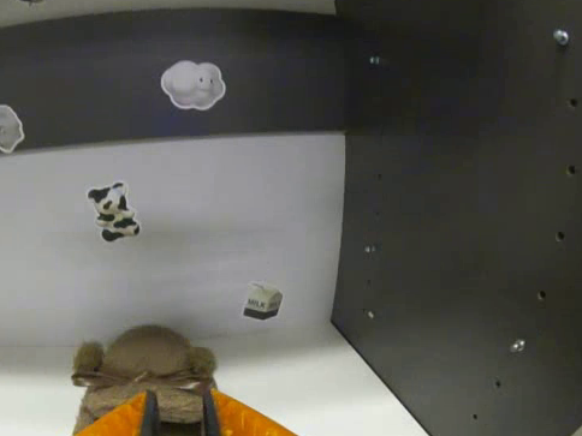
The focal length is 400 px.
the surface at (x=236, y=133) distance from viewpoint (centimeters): 32.9
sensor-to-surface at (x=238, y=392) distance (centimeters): 29.2
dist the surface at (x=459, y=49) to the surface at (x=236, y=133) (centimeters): 20.7
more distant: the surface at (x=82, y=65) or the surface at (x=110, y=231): surface at (x=110, y=231)
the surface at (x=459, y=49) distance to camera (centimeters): 19.9
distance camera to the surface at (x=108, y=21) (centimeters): 25.9
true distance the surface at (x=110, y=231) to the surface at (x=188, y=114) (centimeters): 13.6
